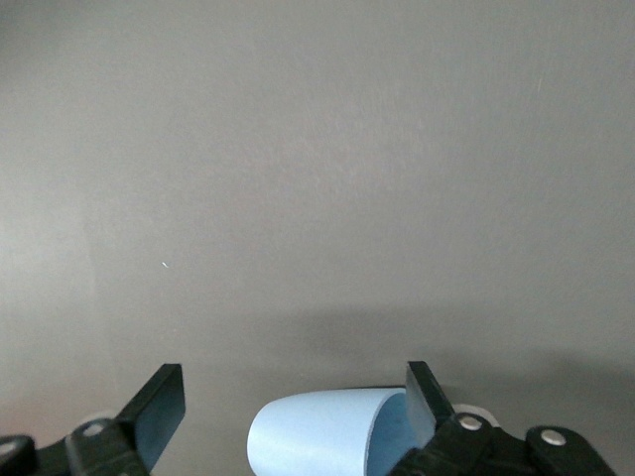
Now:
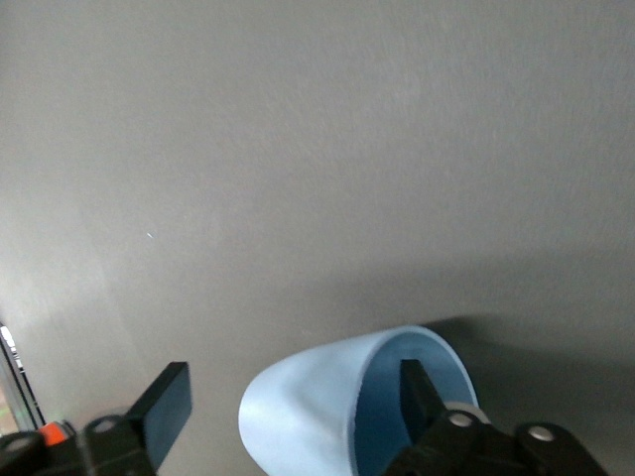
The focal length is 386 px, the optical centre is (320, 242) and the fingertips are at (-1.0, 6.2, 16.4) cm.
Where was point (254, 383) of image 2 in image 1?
[266, 412]
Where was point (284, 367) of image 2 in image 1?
[298, 403]
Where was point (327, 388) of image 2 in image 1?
[341, 427]
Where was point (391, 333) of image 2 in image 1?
[394, 391]
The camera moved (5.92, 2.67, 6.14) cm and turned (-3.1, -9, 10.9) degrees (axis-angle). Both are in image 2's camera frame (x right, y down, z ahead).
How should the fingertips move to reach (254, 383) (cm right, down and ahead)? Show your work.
Match in image 1: (266, 412)
Lens distortion: small
Corrected for the turn = (266, 412) rotated by (3.1, 9, -10.9) degrees = (357, 388)
Shift in x = 357 − 254 = 103 px
Pixels from centre = 357 − 320 = 37 px
Depth = (focal length × move right − pixels from centre × move ahead) / shift = (386 × 5.92 − 37 × 6.14) / 103 = (2285.12 − 227.18) / 103 = 2057.94 / 103 = 20.0 cm
Right of the camera = (x − centre x) × depth / focal length = (254 − 320) × 20.0 / 386 = -3.4 cm
Down from the camera = (y − centre y) × depth / focal length = (383 − 242) × 20.0 / 386 = 7.3 cm
From the fingertips = (right, down, depth) − fingertips = (-3.4, 7.3, 20.0) − (-1.0, 6.2, 16.4) = (-2.4, 1.1, 3.6) cm
Between the fingers? no
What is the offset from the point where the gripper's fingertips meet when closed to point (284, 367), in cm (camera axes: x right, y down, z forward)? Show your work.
Match in image 1: (298, 403)
Lens distortion: small
Corrected for the turn = (298, 403) rotated by (3.1, 9, -10.9) degrees = (387, 376)
Shift in x = 387 − 284 = 103 px
Pixels from centre = 387 − 320 = 67 px
Depth = (focal length × move right − pixels from centre × move ahead) / shift = (386 × 5.92 − 67 × 6.14) / 103 = (2285.12 − 411.38) / 103 = 1873.74 / 103 = 18.2 cm
Right of the camera = (x − centre x) × depth / focal length = (284 − 320) × 18.2 / 386 = -1.7 cm
Down from the camera = (y − centre y) × depth / focal length = (367 − 242) × 18.2 / 386 = 5.9 cm
From the fingertips = (right, down, depth) − fingertips = (-1.7, 5.9, 18.2) − (-1.0, 6.2, 16.4) = (-0.7, -0.3, 1.8) cm
Between the fingers? no
